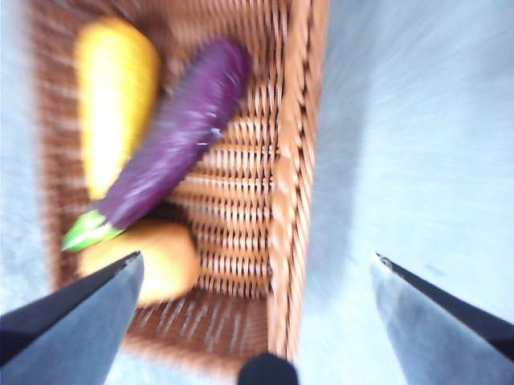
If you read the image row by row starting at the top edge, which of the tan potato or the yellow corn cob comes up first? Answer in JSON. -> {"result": "the yellow corn cob"}
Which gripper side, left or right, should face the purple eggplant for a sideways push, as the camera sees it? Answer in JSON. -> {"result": "left"}
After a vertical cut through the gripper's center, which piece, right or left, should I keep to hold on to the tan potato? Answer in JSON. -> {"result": "left"}
